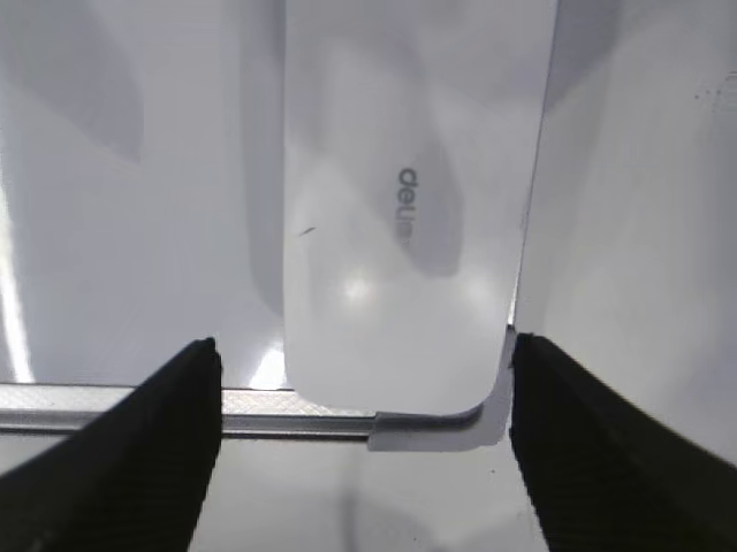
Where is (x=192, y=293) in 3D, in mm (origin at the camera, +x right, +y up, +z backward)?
(-62, -14, -197)

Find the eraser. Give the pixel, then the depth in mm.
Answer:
[408,207], 149 mm

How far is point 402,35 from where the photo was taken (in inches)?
5.43

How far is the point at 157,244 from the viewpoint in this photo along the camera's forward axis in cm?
19.1

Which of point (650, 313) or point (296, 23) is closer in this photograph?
point (296, 23)

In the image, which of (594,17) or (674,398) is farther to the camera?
(674,398)

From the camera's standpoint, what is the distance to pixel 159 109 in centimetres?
17.5

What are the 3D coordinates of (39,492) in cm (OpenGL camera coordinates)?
(-3.9, -2.8, -6.7)

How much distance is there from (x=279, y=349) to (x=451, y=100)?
110 millimetres

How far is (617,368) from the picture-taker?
0.212 m

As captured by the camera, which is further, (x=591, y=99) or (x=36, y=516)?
(x=591, y=99)

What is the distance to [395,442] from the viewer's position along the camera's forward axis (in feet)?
0.656

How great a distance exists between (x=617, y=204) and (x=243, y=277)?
0.129m

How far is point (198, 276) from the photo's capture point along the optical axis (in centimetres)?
19.5

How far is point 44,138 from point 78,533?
5.99 inches

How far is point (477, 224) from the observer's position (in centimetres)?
15.2

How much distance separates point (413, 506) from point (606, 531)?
17.0cm

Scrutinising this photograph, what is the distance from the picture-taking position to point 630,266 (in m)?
0.197
